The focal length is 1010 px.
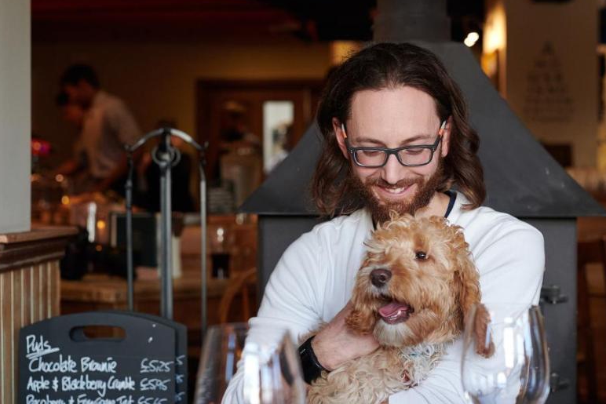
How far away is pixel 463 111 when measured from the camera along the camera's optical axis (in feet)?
6.70

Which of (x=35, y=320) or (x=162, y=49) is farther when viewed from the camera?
(x=162, y=49)

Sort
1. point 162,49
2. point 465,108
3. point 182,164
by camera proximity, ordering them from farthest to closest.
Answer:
point 162,49 → point 182,164 → point 465,108

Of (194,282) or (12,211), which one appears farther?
(194,282)

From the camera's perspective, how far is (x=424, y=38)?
2.95m

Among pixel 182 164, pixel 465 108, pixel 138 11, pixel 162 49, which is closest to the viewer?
pixel 465 108

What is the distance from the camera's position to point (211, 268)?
459 cm

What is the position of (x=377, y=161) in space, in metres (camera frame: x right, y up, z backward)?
(0.14, 0.08, -1.89)

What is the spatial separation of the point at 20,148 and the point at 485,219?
132 cm

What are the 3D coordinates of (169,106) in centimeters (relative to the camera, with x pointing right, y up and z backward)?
(-163, 117, -1232)

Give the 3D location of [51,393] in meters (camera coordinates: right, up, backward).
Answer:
(-0.59, -0.45, -2.35)

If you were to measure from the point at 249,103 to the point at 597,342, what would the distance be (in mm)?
8054

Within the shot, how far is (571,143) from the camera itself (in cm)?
791

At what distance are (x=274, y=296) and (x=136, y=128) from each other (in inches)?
219

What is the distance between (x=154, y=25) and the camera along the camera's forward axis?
1139cm

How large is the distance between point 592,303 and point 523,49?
338cm

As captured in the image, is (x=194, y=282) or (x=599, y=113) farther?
(x=599, y=113)

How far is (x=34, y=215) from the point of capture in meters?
5.55

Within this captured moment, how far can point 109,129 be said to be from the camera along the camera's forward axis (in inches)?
288

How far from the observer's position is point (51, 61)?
1238cm

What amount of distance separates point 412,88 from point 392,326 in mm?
494

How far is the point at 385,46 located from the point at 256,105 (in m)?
10.5

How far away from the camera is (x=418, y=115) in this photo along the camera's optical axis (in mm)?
1913
